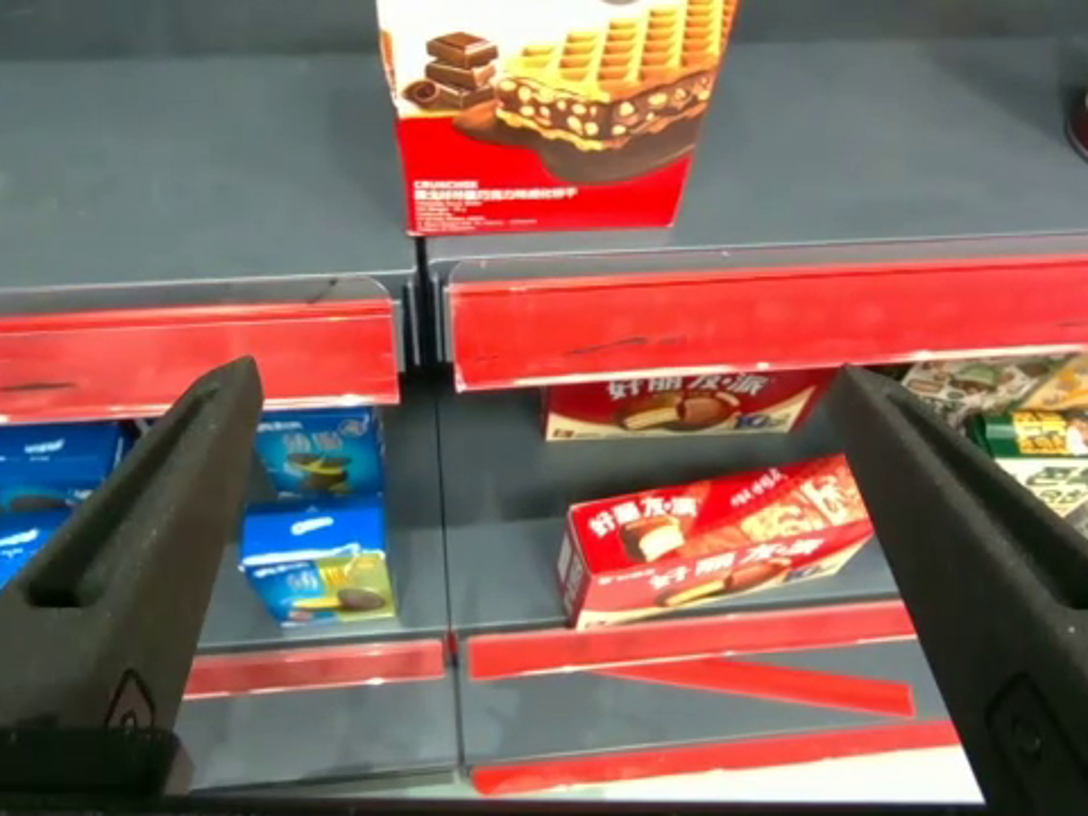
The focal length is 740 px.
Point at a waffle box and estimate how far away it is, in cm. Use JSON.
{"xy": [554, 91], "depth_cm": 21.6}
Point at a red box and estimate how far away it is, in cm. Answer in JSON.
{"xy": [715, 404], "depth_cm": 65.2}
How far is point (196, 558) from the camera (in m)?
0.097
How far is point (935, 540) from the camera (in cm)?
9.5
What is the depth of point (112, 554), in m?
0.083
